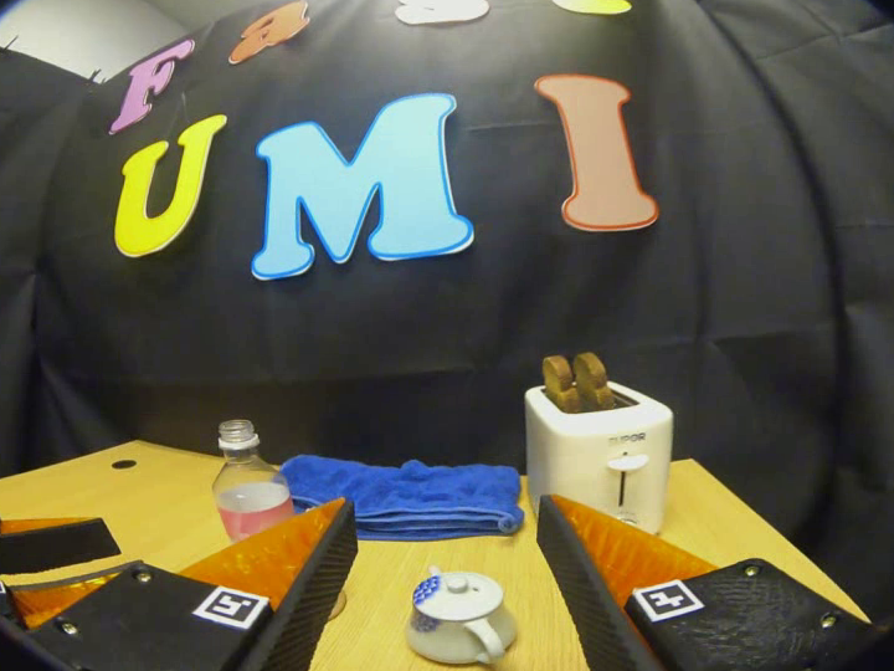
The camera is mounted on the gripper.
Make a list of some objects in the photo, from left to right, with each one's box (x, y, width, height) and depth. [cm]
yellow letter U: [114, 114, 112, 143], 58.7 cm
clear plastic bottle: [212, 420, 82, 122], 23.3 cm
blue letter M: [252, 93, 221, 187], 54.2 cm
blue towel: [281, 455, 243, 86], 43.2 cm
white ceramic teapot: [406, 567, 111, 98], 18.7 cm
white toaster: [525, 381, 148, 152], 30.1 cm
brown toast slice: [543, 355, 39, 59], 40.0 cm
brown toast slice: [572, 352, 43, 58], 40.0 cm

